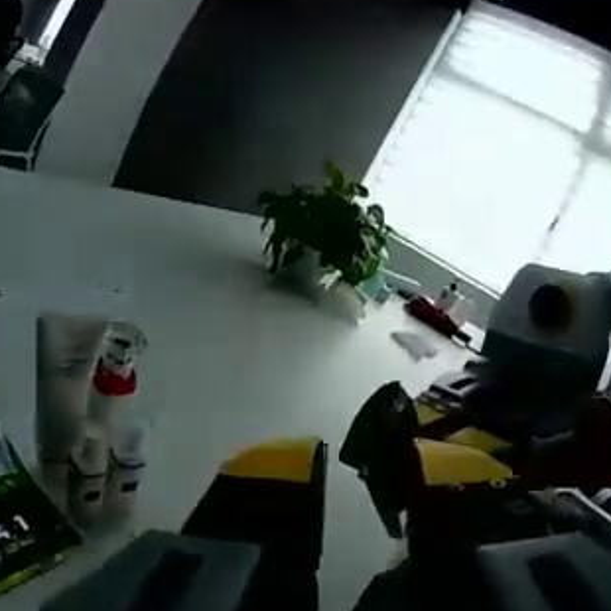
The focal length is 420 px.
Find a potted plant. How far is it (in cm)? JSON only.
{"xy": [322, 227], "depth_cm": 111.6}
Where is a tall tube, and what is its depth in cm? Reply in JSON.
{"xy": [64, 373], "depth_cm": 24.3}
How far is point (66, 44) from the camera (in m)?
2.09
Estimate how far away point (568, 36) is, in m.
2.27
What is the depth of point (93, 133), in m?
2.42
